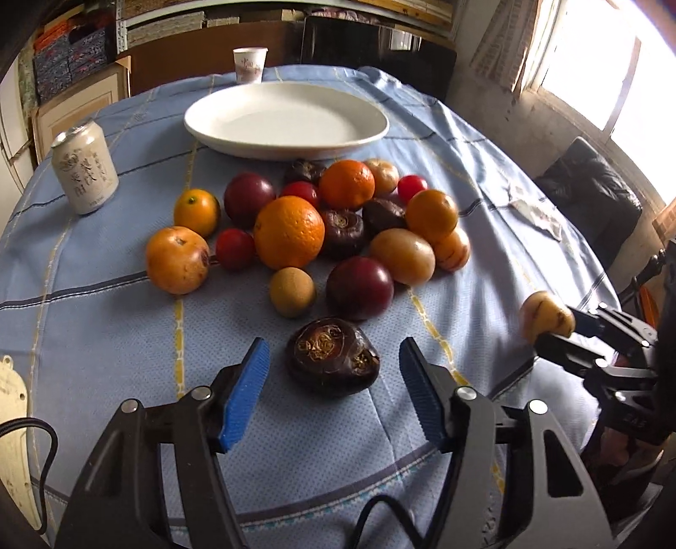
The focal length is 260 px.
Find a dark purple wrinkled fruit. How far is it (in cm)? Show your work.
Pixel: (333, 356)
Opposite edges: (297, 383), (366, 336)
Span in pixels = √((366 - 297)² + (383 - 336)²) = 83 px
True span ≈ 4.2 cm
Depth = focal length · true span / span in pixels = 260 · 4.2 / 83 = 13.2 cm
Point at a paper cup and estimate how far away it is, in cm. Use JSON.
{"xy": [250, 64], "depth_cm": 37.1}
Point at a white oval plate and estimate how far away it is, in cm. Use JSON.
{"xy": [220, 123], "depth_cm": 27.3}
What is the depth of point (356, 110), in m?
0.324
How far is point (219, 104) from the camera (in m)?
0.281
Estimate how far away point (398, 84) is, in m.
0.524
